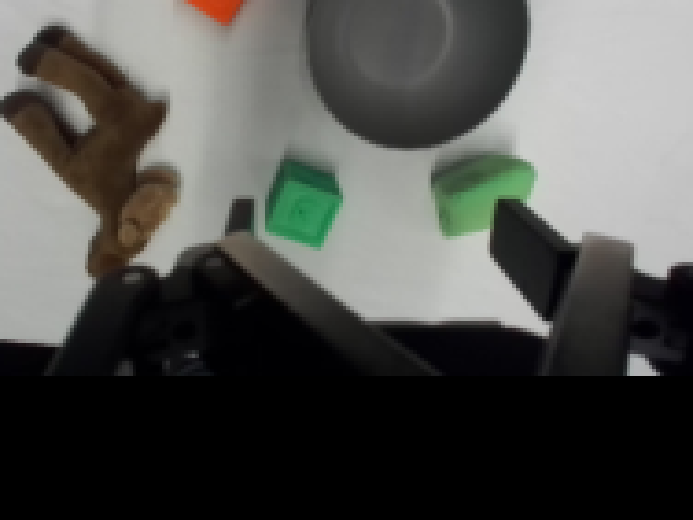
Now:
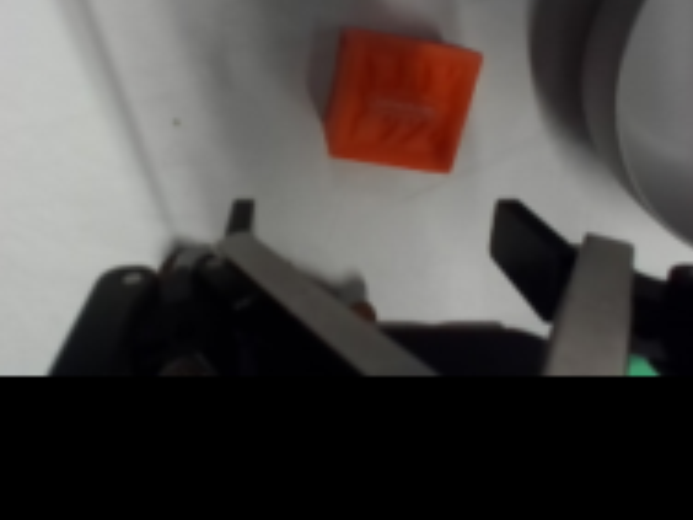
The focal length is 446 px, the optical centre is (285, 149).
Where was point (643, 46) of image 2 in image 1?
[362, 13]
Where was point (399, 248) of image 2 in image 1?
[199, 84]
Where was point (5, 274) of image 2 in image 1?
out of view
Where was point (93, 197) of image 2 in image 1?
out of view
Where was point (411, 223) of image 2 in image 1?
[211, 69]
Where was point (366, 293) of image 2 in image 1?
[171, 105]
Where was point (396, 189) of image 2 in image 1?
[209, 44]
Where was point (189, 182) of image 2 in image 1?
out of view
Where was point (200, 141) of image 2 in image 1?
out of view
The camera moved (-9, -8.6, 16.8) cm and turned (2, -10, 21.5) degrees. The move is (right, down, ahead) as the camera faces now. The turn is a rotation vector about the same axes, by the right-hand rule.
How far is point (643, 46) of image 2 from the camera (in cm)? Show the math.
In image 1: (362, 13)
Lens distortion: small
Corrected for the turn = (362, 13) rotated by (-2, 10, -21.5) degrees = (387, -9)
Parallax in x = 387 - 643 = -256 px
Pixels from centre = 387 - 285 = 102 px
Depth = (focal length * move right - pixels from centre * move ahead) / parallax = (446 * (-9) - 102 * 16.8) / (-256) = (-4014 - 1713.6) / (-256) = -5727.6 / (-256) = 22.4 cm
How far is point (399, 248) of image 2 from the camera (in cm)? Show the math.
In image 1: (199, 84)
Lens distortion: small
Corrected for the turn = (199, 84) rotated by (-2, 10, -21.5) degrees = (262, 122)
Parallax in x = 262 - 399 = -137 px
Pixels from centre = 262 - 285 = -23 px
Depth = (focal length * move right - pixels from centre * move ahead) / parallax = (446 * (-9) - (-23) * 16.8) / (-137) = (-4014 - (-386.4)) / (-137) = -3627.6 / (-137) = 26.5 cm
